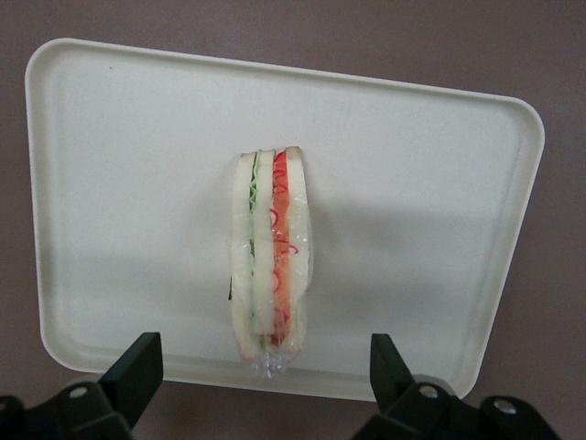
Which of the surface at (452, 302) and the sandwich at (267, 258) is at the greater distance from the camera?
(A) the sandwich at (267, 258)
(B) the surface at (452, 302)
(B)
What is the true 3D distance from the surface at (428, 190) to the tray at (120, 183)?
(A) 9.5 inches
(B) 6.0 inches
(A)
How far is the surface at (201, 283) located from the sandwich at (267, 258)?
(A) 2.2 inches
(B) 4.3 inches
(B)
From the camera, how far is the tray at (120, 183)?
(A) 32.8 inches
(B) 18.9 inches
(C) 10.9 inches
(C)
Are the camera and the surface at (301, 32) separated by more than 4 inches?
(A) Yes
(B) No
(A)
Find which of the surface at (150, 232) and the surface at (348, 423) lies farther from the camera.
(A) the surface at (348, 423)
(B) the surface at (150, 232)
(A)
